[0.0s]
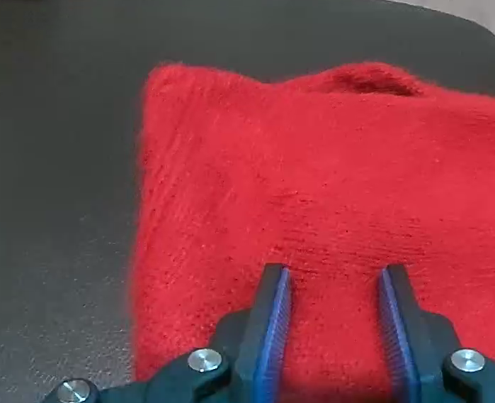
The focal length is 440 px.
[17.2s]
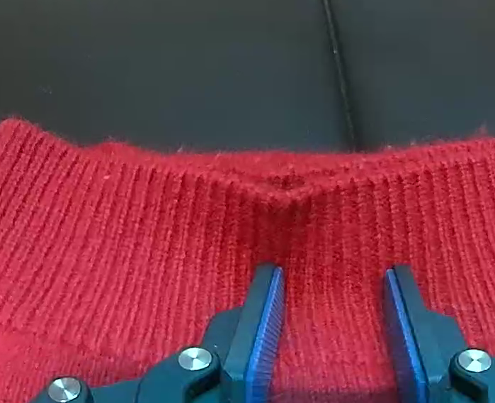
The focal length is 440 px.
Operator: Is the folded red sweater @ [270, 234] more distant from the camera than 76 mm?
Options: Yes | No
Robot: Yes
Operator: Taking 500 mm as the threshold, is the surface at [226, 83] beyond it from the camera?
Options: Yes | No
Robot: No
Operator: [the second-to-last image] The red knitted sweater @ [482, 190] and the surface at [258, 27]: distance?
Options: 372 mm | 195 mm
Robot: 195 mm
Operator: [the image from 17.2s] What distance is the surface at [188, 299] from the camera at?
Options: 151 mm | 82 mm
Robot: 151 mm
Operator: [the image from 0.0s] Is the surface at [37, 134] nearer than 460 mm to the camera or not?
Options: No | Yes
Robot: Yes
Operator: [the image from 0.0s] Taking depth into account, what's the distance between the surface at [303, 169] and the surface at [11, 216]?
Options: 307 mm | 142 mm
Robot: 142 mm
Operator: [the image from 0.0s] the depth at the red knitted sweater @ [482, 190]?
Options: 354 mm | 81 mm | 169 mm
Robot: 169 mm
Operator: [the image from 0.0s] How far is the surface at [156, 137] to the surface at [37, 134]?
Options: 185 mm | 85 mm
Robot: 85 mm
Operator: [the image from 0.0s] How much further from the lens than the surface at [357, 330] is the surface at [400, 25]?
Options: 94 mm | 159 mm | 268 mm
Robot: 159 mm
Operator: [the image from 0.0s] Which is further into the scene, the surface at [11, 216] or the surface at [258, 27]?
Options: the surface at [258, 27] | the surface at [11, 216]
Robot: the surface at [258, 27]
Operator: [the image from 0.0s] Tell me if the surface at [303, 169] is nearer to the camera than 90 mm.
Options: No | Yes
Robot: No
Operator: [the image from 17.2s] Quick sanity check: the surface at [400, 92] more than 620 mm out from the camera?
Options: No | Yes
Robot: No
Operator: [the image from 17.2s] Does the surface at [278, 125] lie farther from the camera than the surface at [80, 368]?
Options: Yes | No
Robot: Yes
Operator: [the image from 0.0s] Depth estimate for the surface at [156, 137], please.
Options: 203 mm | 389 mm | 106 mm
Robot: 203 mm
